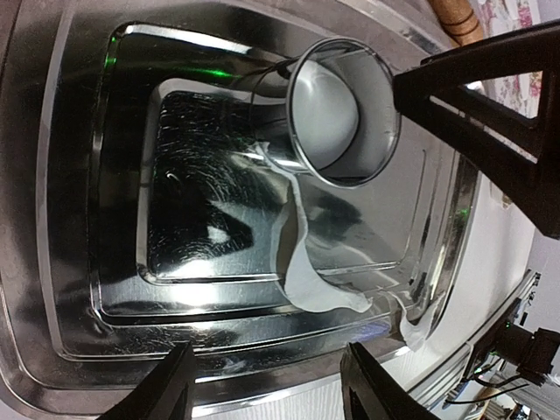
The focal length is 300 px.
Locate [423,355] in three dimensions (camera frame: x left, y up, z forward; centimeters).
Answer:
(-16.7, -16.7, 27.3)

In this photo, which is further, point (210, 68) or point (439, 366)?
point (439, 366)

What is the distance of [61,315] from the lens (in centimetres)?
10.5

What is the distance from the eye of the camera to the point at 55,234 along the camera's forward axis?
9.9 cm

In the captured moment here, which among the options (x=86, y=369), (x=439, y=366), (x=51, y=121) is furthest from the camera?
(x=439, y=366)

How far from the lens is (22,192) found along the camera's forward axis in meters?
0.09

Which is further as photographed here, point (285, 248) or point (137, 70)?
point (285, 248)

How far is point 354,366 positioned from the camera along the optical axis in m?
0.08

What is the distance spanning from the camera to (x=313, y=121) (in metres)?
0.13

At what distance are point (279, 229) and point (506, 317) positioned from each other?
1.630ft

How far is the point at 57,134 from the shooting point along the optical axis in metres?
0.09

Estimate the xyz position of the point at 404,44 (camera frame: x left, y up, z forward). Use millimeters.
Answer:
(-85, 104, 161)

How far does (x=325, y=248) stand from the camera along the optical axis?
16.3 centimetres

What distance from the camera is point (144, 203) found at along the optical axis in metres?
0.12

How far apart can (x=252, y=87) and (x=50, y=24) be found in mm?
93

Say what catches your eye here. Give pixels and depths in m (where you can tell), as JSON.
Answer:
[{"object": "ring cutter", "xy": [338, 113]}, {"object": "ragged dough strip", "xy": [305, 271], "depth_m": 0.159}]

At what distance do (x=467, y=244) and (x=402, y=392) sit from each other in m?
0.26
